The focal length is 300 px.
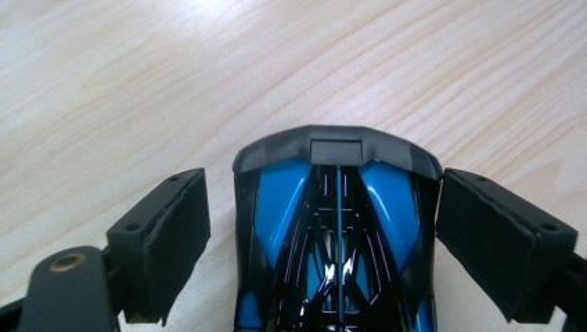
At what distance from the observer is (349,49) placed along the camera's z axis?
15.5 cm

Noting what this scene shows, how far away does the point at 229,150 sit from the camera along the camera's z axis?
13.6cm

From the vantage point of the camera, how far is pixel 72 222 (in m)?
0.124

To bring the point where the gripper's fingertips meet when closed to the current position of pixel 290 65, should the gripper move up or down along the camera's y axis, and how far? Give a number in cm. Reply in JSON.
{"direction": "up", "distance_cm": 5.7}

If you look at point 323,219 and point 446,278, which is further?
point 446,278

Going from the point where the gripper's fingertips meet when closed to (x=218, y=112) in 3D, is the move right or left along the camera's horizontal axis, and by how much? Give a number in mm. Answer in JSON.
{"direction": "left", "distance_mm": 46}

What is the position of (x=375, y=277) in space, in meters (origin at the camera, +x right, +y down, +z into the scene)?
(0.022, 0.030, 0.080)

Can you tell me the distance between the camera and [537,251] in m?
0.058

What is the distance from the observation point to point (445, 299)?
116 millimetres

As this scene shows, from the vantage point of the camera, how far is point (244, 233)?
0.275ft

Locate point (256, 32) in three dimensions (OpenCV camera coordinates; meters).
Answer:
(-0.019, -0.070, 0.158)

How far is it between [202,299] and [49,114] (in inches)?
4.44

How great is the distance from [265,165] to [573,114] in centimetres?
15.8

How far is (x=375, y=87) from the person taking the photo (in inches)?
5.82

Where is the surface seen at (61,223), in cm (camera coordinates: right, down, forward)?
(-9.6, 2.4, 12.4)

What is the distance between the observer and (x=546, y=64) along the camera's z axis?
154mm

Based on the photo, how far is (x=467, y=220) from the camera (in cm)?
7.9

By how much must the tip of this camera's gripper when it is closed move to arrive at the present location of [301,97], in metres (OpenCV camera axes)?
(-0.006, -0.040, 0.033)

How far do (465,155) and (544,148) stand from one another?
3.8 centimetres

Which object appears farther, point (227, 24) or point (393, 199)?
point (227, 24)

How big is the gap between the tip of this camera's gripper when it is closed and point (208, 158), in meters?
0.054

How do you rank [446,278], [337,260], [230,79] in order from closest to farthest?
[337,260]
[446,278]
[230,79]

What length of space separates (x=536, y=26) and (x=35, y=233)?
263 mm

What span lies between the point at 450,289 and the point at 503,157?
0.066 metres

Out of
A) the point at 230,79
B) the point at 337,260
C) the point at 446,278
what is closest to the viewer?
the point at 337,260

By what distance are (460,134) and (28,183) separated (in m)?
0.195

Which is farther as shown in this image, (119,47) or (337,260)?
(119,47)
